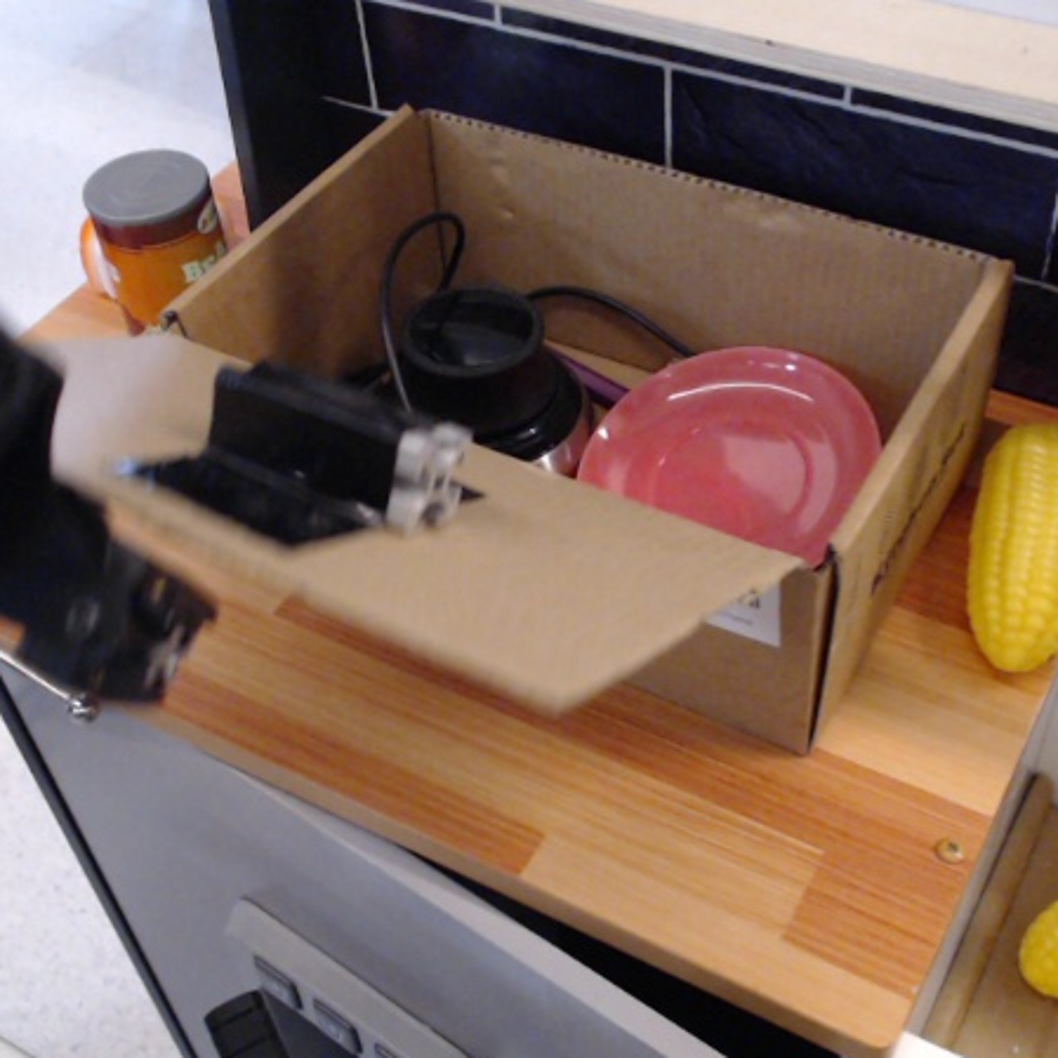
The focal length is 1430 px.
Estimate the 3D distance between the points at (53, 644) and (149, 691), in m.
0.035
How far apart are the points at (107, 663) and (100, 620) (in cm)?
2.6
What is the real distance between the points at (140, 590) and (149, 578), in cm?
0.3
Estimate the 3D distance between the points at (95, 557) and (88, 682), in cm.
2.4
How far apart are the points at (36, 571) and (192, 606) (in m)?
0.043
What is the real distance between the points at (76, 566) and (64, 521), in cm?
0.9
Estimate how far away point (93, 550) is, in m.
0.279
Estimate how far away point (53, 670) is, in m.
0.270
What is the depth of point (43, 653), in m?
0.271
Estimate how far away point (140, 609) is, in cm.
27.8
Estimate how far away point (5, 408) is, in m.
0.259
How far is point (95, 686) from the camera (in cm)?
27.8
